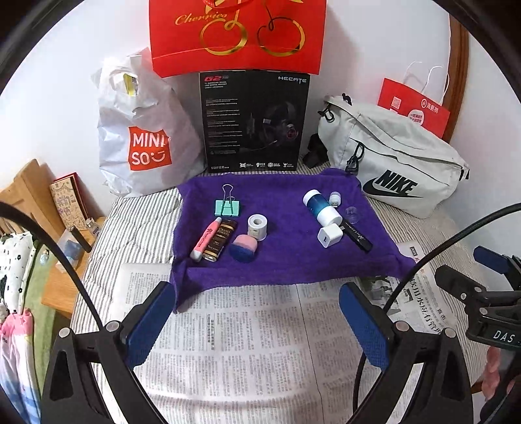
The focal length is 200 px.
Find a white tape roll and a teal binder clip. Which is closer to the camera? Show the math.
White tape roll: pixel (257, 222), depth ≈ 30.5 cm
Teal binder clip: pixel (228, 206), depth ≈ 34.0 cm
Compare the depths: 30.5 < 34.0
Answer: white tape roll
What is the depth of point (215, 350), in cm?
20.1
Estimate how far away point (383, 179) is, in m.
0.346
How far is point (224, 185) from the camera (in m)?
0.373
